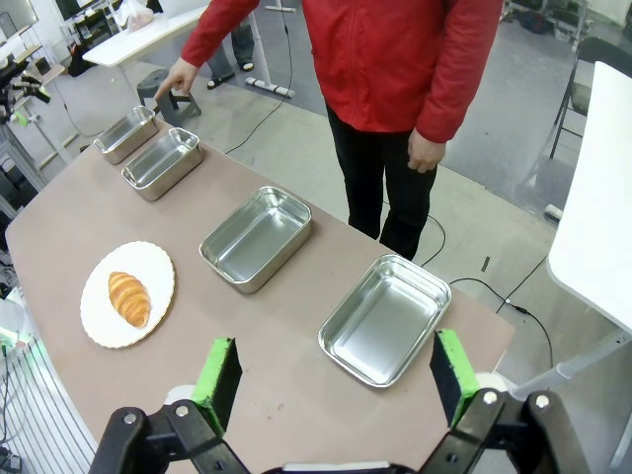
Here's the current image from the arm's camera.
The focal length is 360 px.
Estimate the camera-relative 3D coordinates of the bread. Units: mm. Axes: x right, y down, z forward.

-331, 87, 565

